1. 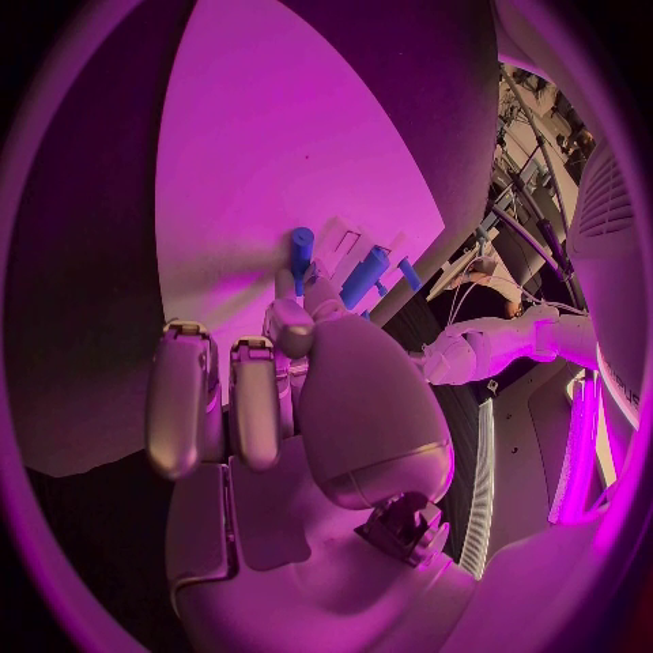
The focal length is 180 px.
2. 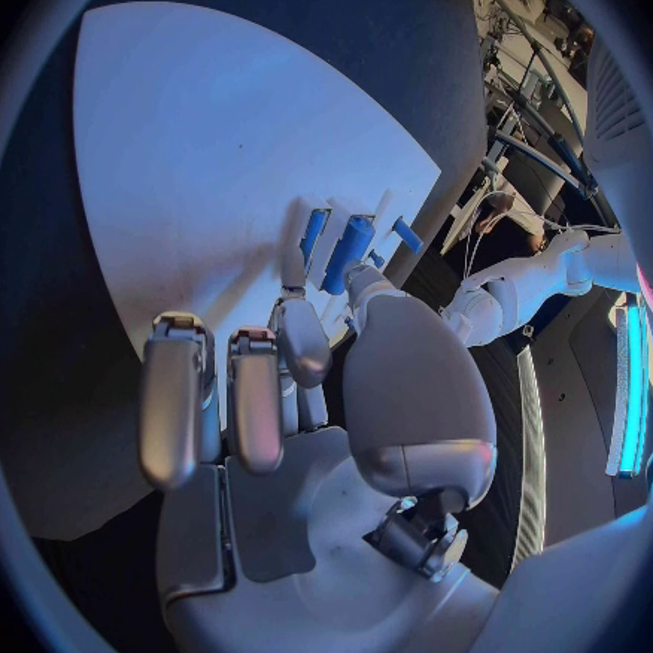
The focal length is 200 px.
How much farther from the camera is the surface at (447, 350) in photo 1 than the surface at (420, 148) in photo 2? 16.0 centimetres
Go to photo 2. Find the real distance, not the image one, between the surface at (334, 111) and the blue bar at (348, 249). 8.1 centimetres
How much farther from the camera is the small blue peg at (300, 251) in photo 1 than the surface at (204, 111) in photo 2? 6.1 centimetres
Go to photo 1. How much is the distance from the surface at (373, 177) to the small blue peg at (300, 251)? 7.0 centimetres
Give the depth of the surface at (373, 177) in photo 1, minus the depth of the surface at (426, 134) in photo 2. -5.3 centimetres
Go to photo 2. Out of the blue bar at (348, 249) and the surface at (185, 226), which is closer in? the surface at (185, 226)
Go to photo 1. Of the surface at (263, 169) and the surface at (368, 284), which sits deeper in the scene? the surface at (368, 284)
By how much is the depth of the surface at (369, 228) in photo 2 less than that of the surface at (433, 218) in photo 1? 7.7 centimetres
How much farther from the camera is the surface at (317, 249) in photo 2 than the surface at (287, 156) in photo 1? 7.7 centimetres
